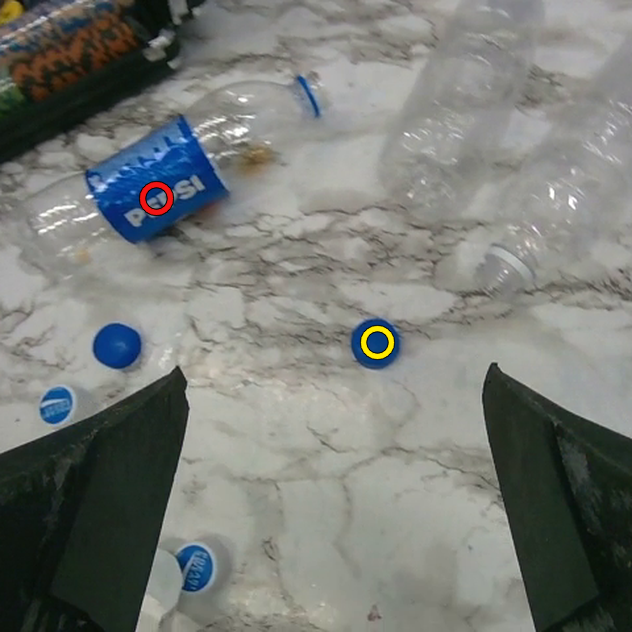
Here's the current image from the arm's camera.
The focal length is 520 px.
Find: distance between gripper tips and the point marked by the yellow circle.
168 mm
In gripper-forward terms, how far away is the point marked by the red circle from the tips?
195 mm
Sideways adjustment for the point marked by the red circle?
122 mm left
